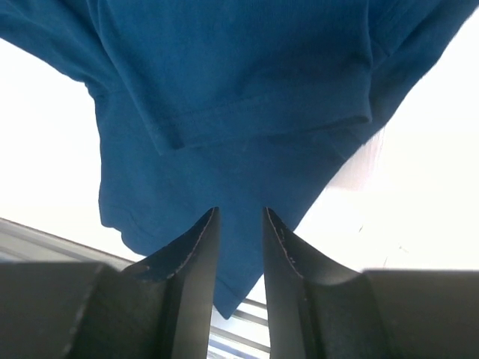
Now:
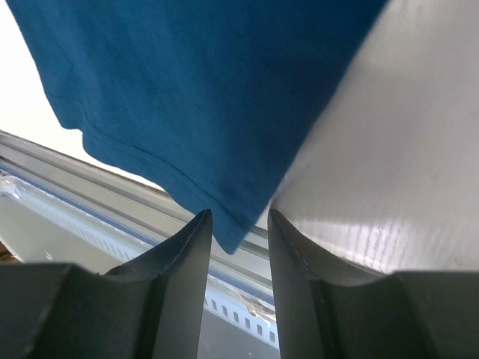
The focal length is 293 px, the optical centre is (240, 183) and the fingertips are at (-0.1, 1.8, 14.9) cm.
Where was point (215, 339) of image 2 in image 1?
out of view
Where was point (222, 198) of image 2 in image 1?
[225, 278]
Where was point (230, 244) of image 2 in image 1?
[227, 311]
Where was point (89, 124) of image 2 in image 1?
[137, 227]
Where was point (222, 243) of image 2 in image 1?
[221, 310]
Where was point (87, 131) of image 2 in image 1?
[131, 231]
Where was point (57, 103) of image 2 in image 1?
[106, 210]
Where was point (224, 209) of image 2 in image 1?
[225, 286]
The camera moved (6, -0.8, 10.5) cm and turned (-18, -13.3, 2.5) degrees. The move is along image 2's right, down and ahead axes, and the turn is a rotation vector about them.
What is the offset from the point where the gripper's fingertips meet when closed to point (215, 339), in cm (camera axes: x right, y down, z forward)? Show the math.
Match in image 1: out of view, so can't triangulate
Depth: about 30.7 cm
Right of the camera: about -2.6 cm
Down from the camera: about 16.5 cm
Offset = (right, down, depth) - fingertips = (-2.6, 16.5, 30.7) - (-0.1, 1.8, 14.9) = (-2.5, 14.7, 15.8) cm
If I closed now, would that point be between the fingertips? no
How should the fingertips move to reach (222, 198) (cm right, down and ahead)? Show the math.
Match in image 1: (225, 278)
Lens distortion: small
Without the rotation = (225, 278) rotated by (18, 13.3, -2.5) degrees = (295, 182)
Parallax in x = 295 - 222 = 73 px
Pixels from centre = 295 - 240 = 55 px
Depth = (focal length * move right - pixels from centre * move ahead) / parallax = (293 * 6 - 55 * 10.5) / 73 = (1758 - 577.5) / 73 = 1180.5 / 73 = 16.2 cm
Right of the camera = (x - centre x) * depth / focal length = (222 - 240) * 16.2 / 293 = -1.0 cm
Down from the camera = (y - centre y) * depth / focal length = (198 - 183) * 16.2 / 293 = 0.8 cm
Offset = (right, down, depth) - fingertips = (-1.0, 0.8, 16.2) - (-0.1, 1.8, 14.9) = (-0.9, -1.0, 1.3) cm
If I closed now, would that point be between the fingertips? no
